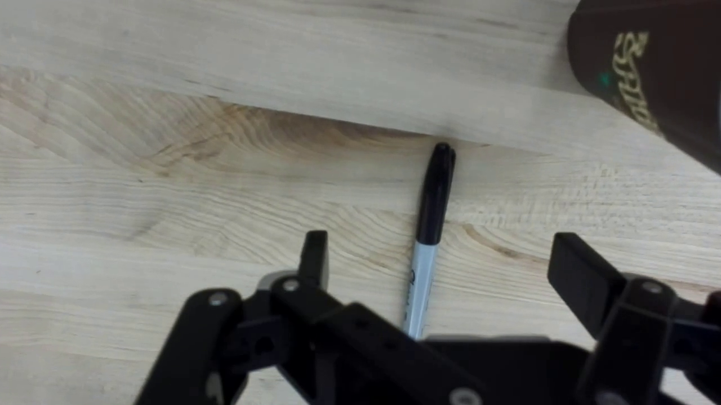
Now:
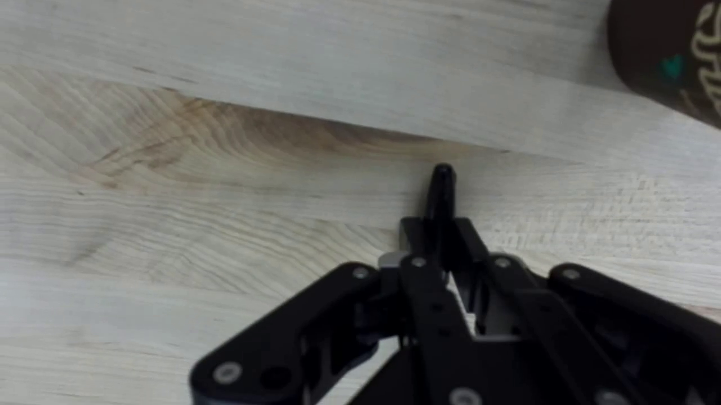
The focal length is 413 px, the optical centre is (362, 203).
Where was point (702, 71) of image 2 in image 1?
[619, 83]
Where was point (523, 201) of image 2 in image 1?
[502, 186]
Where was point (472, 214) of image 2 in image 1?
[459, 197]
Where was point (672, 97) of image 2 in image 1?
[610, 101]
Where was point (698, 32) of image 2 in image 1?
[615, 54]
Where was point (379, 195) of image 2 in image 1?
[381, 182]
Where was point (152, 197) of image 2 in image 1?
[196, 184]
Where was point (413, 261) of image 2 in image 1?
on the gripper
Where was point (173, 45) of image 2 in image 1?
[215, 62]
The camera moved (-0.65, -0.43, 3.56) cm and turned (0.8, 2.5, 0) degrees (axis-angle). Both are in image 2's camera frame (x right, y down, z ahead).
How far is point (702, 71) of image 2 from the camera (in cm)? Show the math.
In image 1: (619, 83)
Lens distortion: small
With the camera's turn undone = (619, 83) rotated by (-0.8, -2.5, 0) degrees = (594, 92)
Disparity in x = 594 - 702 = -108 px
Pixels from centre = 594 - 362 = 232 px
Depth = (focal length × move right - pixels from centre × move ahead) / disparity = (413 × (-0.65) - 232 × 3.56) / (-108) = (-268.45 - 825.92) / (-108) = -1094.37 / (-108) = 10.1 cm
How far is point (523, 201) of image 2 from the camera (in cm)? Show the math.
In image 1: (502, 186)
Lens distortion: small
With the camera's turn undone = (502, 186) rotated by (-0.8, -2.5, 0) degrees = (482, 192)
Disparity in x = 482 - 523 = -41 px
Pixels from centre = 482 - 362 = 120 px
Depth = (focal length × move right - pixels from centre × move ahead) / disparity = (413 × (-0.65) - 120 × 3.56) / (-41) = (-268.45 - 427.2) / (-41) = -695.65 / (-41) = 17.0 cm
